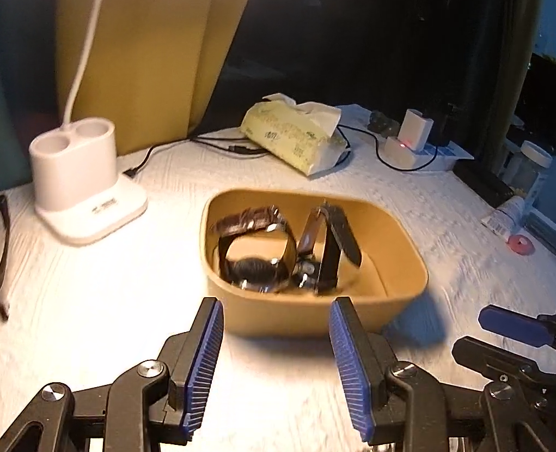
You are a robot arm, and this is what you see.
- distance the tissue pack at pixel [297, 134] to the tan box at pixel [411, 281]: 0.230 m
- closest to lens, the lit white desk lamp at pixel [84, 183] or the tissue pack at pixel [297, 134]: The lit white desk lamp
- greater camera distance (the tan box at pixel [411, 281], the spot at [82, 111]): The spot at [82, 111]
